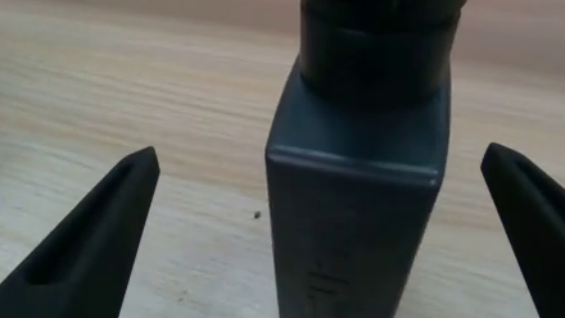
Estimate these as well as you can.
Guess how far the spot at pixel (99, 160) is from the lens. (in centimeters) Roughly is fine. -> Roughly 23 cm.
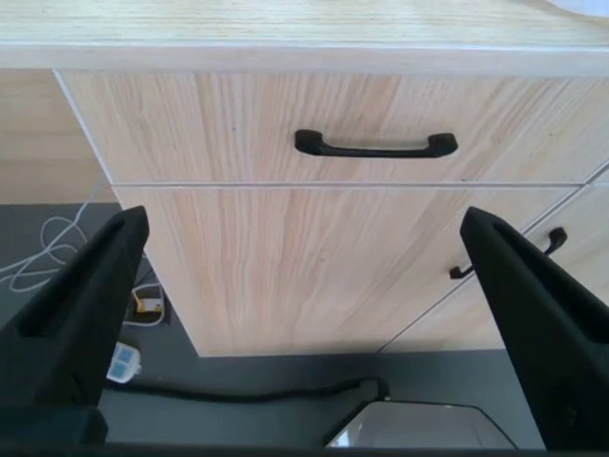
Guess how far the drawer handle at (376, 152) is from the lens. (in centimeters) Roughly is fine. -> Roughly 37 cm.
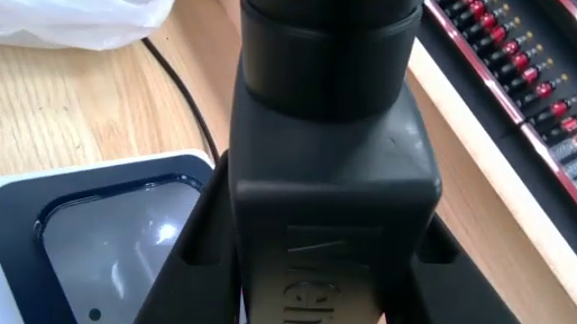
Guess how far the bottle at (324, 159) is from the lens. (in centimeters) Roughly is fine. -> Roughly 6 cm.
